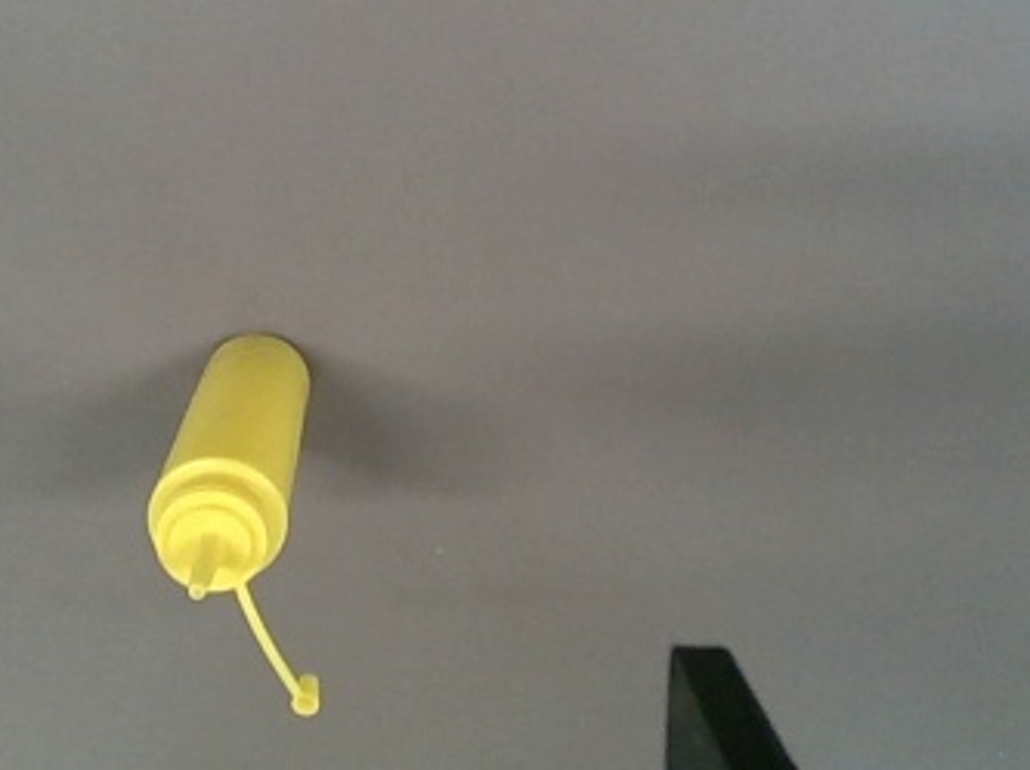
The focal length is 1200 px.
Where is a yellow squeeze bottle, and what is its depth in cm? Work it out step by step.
Pixel: (224, 493)
Endpoints: (149, 529), (286, 525)
Size in the image = sqrt((286 - 149)^2 + (529 - 525)^2) = 137 px
Actual size ≈ 4.6 cm
Depth = focal length * actual size / size in the image = 1200 * 4.6 / 137 = 40.3 cm
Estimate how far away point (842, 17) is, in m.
0.499
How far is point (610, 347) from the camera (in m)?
0.535
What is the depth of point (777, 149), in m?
0.513
